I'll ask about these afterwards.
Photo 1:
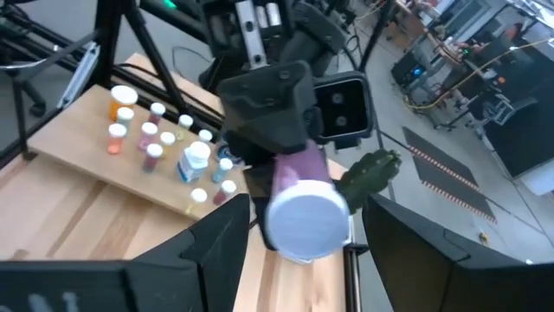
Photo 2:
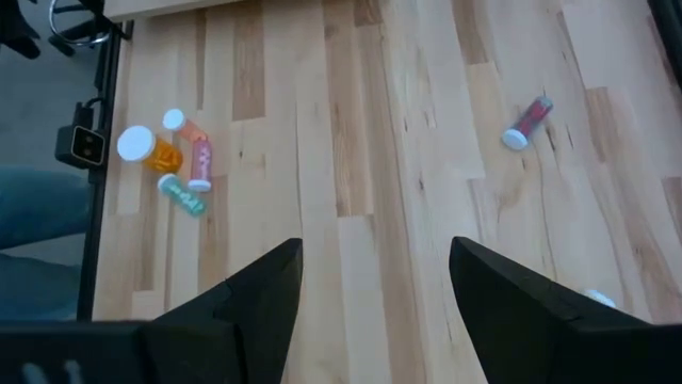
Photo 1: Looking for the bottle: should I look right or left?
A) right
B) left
B) left
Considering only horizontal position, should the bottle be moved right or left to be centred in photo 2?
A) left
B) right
B) right
